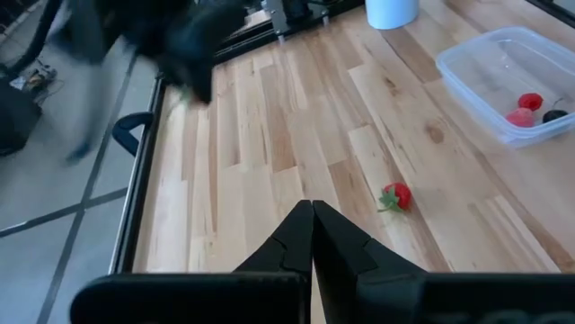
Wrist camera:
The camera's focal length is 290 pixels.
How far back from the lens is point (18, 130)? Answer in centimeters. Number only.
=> 269.7
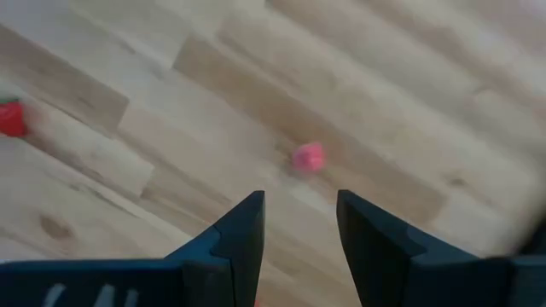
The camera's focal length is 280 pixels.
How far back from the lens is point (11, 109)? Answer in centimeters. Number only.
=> 24.3
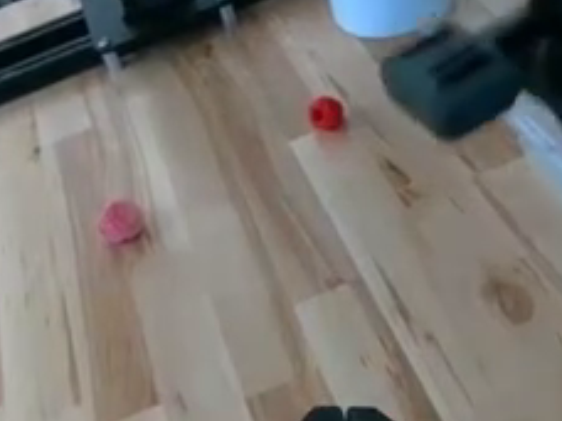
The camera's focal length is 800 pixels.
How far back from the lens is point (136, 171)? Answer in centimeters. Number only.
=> 59.3
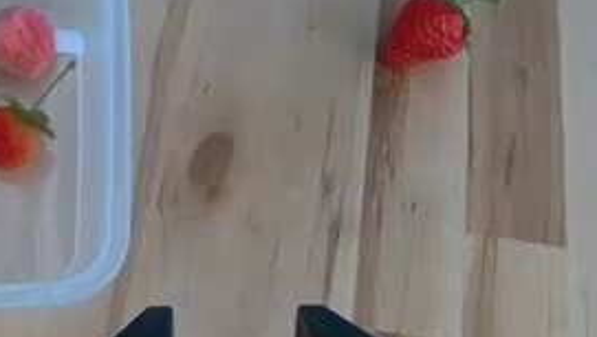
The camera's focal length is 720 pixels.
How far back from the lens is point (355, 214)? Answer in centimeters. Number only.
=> 30.5
